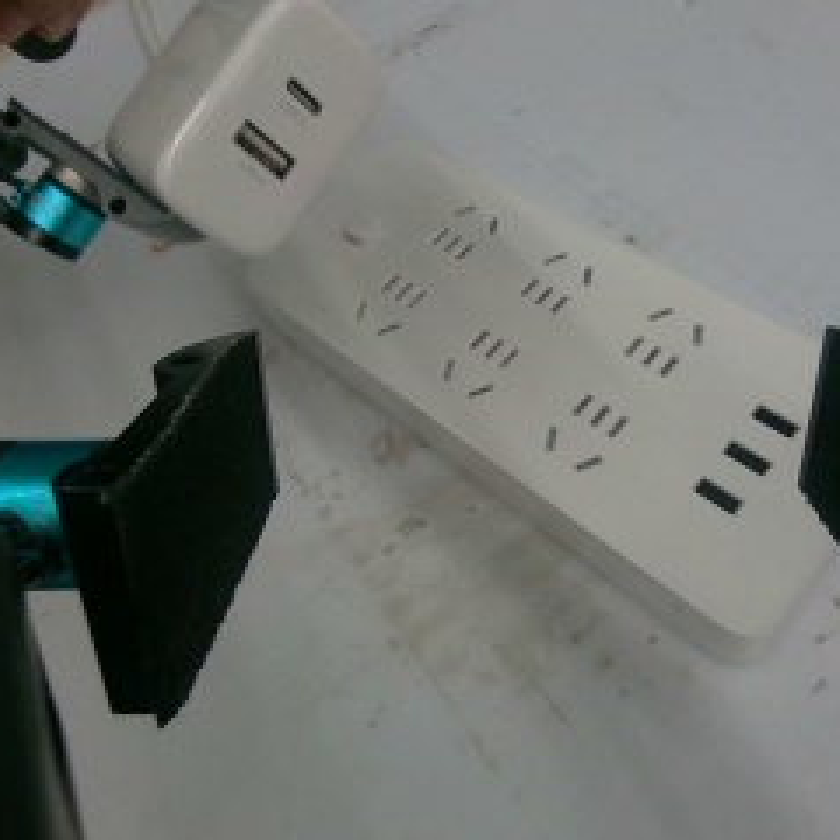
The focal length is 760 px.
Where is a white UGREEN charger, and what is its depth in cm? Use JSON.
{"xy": [250, 106], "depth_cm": 13.5}
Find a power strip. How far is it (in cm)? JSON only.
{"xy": [607, 390], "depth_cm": 22.5}
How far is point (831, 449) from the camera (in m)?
0.11
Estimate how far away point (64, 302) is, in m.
0.34
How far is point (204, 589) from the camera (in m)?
0.09
